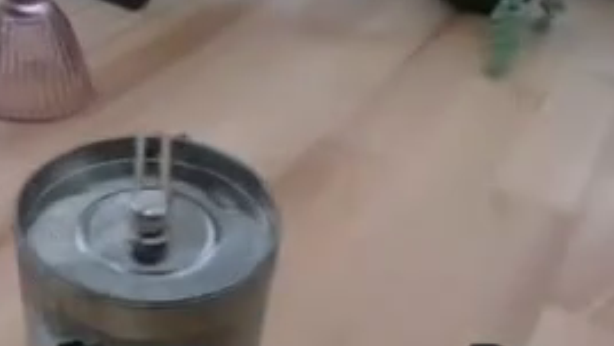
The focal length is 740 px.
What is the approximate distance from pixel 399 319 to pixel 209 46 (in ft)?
0.813

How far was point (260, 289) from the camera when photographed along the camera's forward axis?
20.3cm

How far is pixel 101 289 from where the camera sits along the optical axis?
182mm

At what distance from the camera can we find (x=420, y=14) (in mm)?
597

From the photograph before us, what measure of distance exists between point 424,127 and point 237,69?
122mm

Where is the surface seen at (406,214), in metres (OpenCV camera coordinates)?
(0.050, 0.022, 0.386)

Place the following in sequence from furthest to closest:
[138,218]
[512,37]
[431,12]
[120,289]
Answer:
1. [431,12]
2. [512,37]
3. [138,218]
4. [120,289]

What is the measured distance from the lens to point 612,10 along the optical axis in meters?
0.672

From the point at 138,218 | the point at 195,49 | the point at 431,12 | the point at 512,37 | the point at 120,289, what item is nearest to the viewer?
the point at 120,289

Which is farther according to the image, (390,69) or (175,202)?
(390,69)

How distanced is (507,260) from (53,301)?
24.7 cm

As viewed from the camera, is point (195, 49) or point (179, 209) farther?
point (195, 49)

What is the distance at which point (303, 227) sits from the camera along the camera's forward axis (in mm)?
363

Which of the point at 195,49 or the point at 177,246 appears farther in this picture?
the point at 195,49

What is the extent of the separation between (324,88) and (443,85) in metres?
0.084

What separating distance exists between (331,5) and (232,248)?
407 millimetres

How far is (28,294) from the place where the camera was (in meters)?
0.196

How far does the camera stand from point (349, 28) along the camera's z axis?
55.4cm

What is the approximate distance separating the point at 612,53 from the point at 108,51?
14.75 inches

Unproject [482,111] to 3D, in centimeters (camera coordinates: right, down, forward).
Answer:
(10.8, -3.7, 48.8)

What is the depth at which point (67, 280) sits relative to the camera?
0.183 meters

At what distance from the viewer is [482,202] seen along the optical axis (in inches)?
16.06

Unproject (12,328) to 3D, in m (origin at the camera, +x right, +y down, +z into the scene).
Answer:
(-0.117, 0.061, 0.279)
